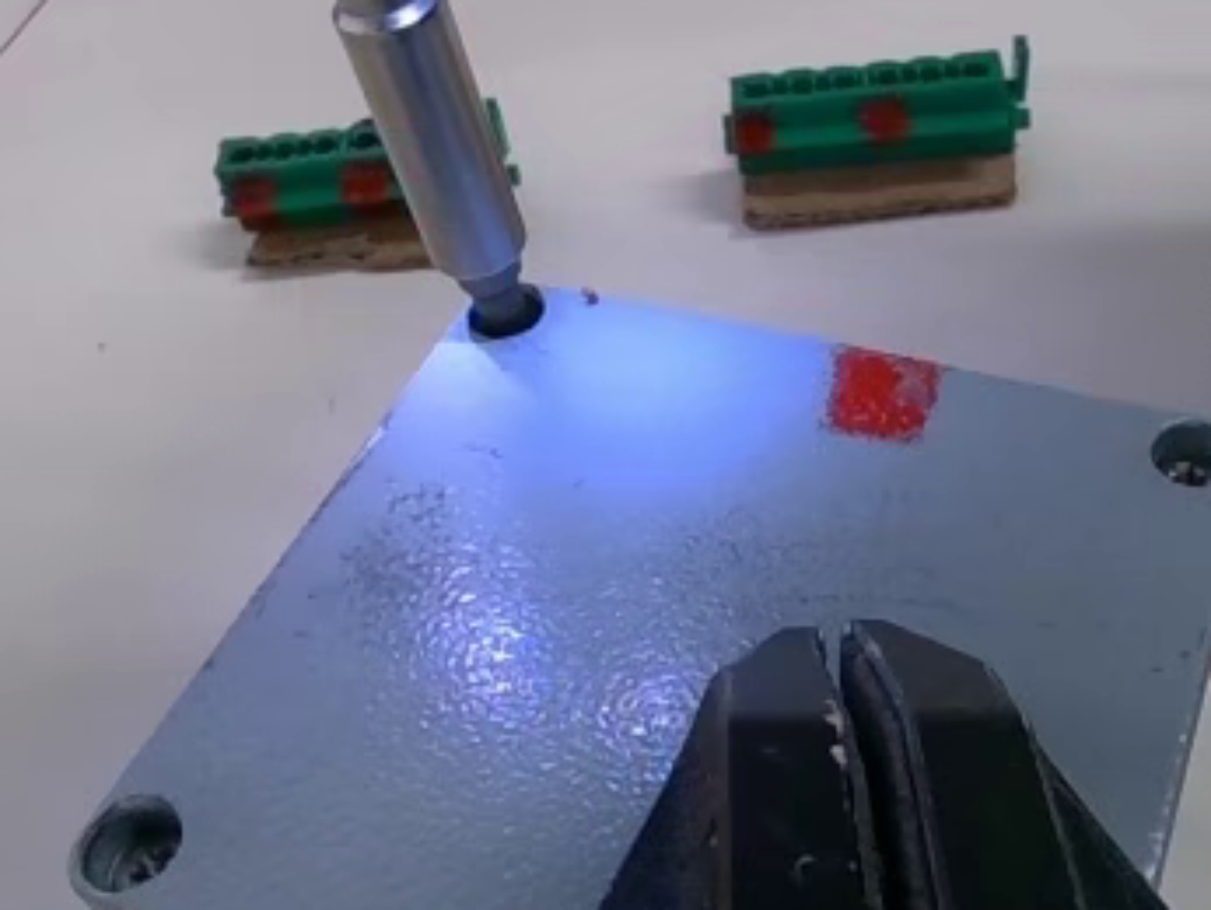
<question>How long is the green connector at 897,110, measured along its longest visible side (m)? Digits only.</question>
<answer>0.05</answer>
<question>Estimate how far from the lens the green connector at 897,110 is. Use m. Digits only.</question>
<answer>0.22</answer>
